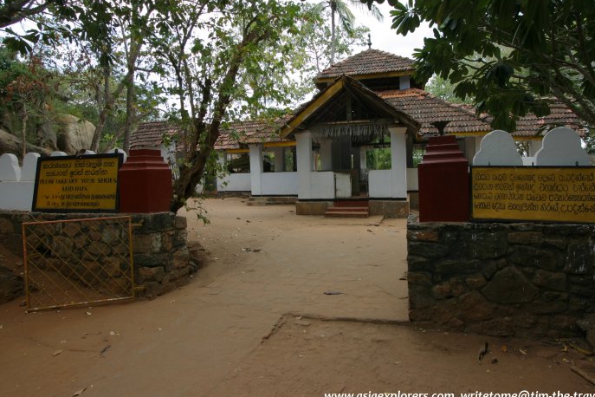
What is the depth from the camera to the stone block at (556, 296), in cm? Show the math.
Edges: (540, 295), (568, 297)
Physical size parallel to the image plane ≈ 24.7 cm
Size in the image = √((568 - 540)² + (297 - 295)²) = 28 px
Focal length ≈ 370 px
Distance = focal length × physical size / size in the image = 370 × 24.7 / 28 = 326.4 cm
